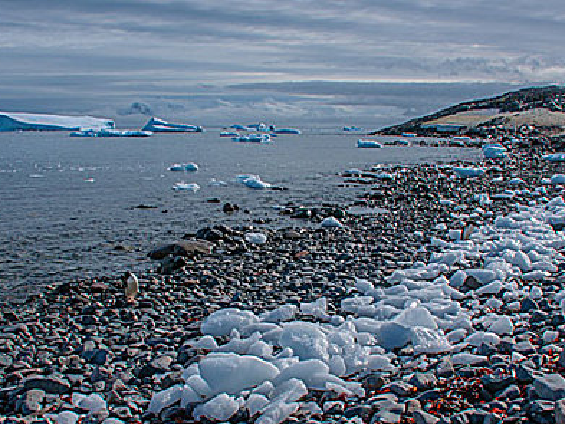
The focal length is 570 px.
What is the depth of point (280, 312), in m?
6.113
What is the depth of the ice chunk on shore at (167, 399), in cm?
426.6
